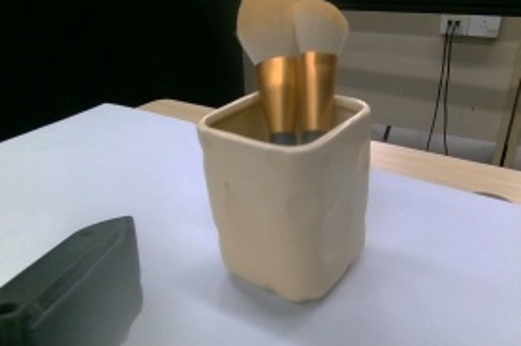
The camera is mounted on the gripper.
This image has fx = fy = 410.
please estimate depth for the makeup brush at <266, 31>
24.4 cm

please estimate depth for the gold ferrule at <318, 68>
24.0 cm

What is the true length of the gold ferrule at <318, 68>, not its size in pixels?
4.4 cm

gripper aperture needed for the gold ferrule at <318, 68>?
1.8 cm

